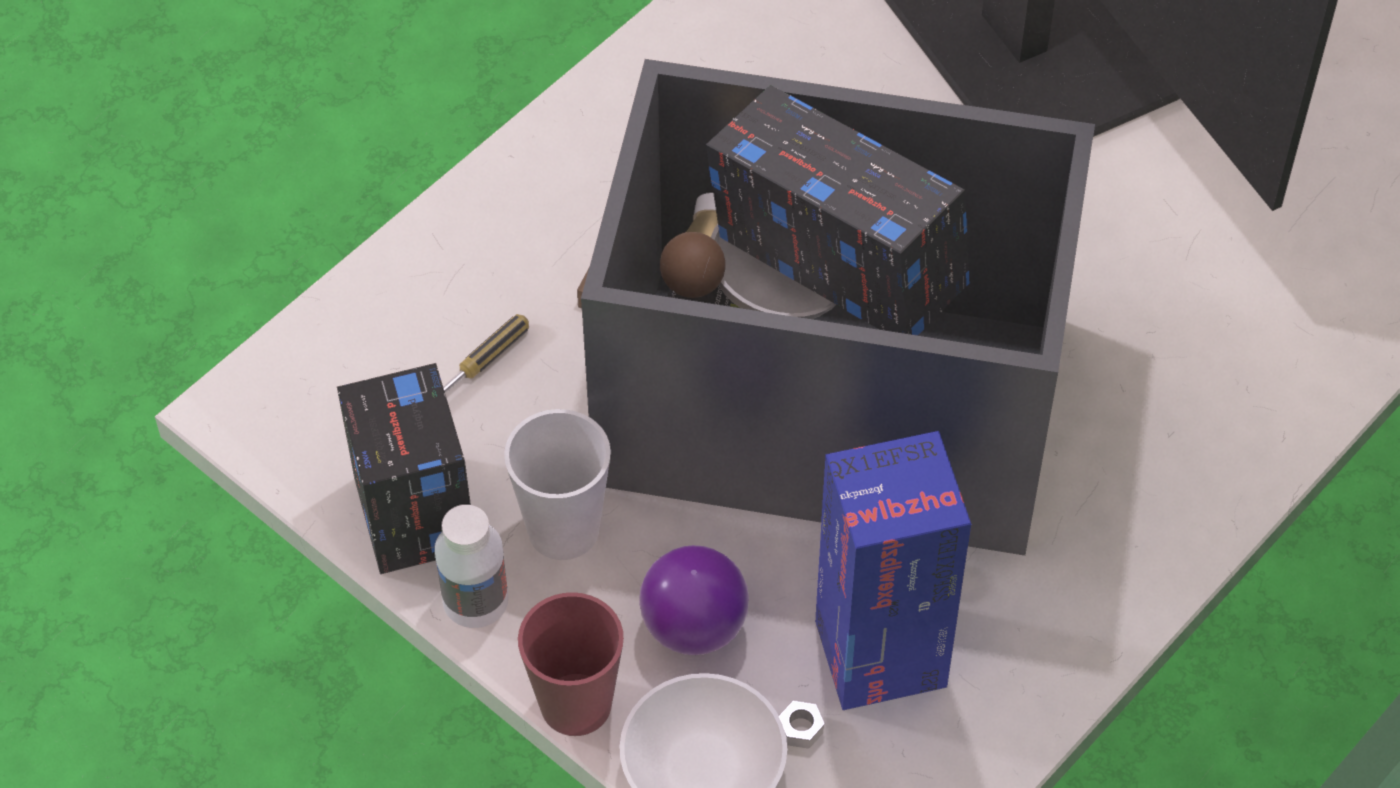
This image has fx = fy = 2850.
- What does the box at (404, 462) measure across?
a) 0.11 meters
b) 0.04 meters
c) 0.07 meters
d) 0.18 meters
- c
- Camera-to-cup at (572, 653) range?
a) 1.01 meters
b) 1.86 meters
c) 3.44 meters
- b
